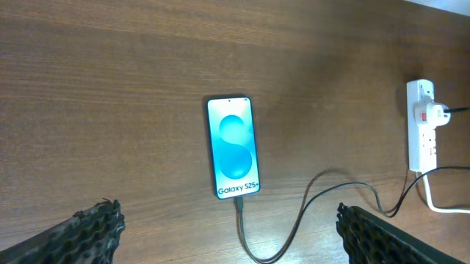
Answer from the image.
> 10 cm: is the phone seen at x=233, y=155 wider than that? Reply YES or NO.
NO.
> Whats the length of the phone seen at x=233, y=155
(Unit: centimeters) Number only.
15.6
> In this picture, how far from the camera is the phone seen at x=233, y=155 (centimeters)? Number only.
38.2
